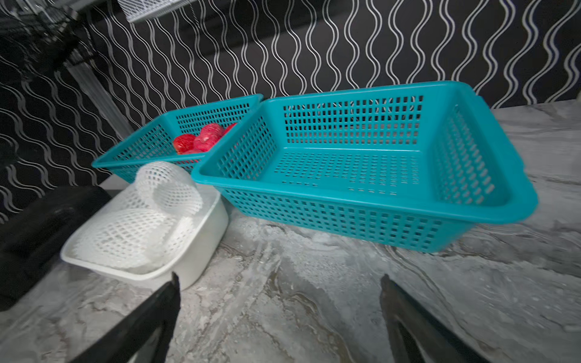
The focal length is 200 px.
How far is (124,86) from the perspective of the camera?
0.64 m

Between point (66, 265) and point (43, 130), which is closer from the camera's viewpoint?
point (66, 265)

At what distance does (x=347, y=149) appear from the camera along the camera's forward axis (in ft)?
1.38

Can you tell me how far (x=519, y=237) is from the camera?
0.23m

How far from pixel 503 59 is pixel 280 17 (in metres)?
0.44

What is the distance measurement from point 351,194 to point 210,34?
51.2 centimetres

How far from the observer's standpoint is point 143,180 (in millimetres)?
306

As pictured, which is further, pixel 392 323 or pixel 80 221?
pixel 80 221

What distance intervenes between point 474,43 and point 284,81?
376 millimetres

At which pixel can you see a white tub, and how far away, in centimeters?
(196, 261), 27.1 centimeters

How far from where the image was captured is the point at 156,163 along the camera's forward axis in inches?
12.27

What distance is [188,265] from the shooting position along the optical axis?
261mm

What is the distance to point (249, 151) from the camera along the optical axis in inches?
15.38

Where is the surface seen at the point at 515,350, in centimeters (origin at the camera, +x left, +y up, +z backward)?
(-19.1, -13.2, -16.6)

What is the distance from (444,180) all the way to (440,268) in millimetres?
109

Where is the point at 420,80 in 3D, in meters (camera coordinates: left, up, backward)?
(-0.299, 0.194, -0.436)

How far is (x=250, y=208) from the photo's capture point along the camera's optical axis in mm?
315

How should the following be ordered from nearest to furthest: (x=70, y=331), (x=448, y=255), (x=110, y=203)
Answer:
1. (x=448, y=255)
2. (x=70, y=331)
3. (x=110, y=203)
